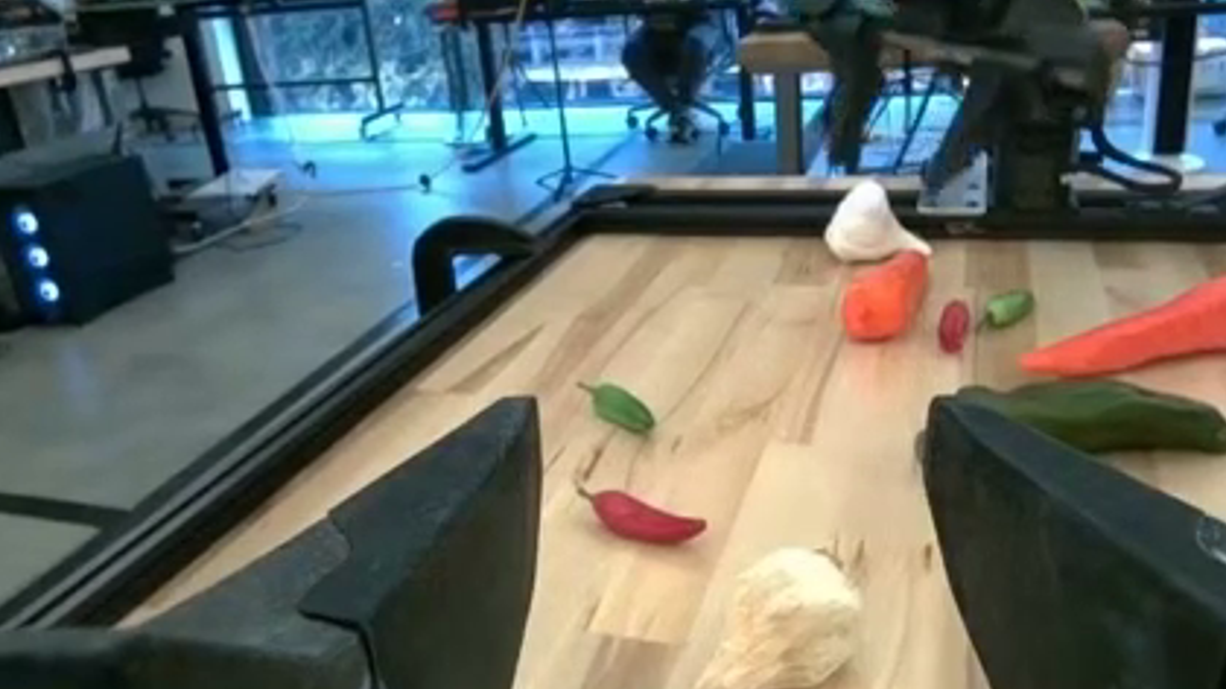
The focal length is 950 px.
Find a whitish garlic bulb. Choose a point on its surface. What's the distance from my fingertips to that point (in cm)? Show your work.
Where the fingertips would meet: at (733, 447), depth ≈ 11.0 cm
Whitish garlic bulb: at (789, 640), depth ≈ 30.6 cm
Forward = object depth - fingertip depth = 30.6 - 11.0 = 19.6 cm
Right of the fingertips ≈ 3.7 cm
Down from the fingertips ≈ 9.8 cm
Distance = √(forward² + right² + down²) = √(19.6² + 3.7² + 9.8²) = 22.2 cm
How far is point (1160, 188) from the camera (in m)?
0.721
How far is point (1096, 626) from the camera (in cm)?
7.2
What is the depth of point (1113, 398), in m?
0.423
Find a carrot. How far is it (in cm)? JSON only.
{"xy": [1215, 316], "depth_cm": 49.9}
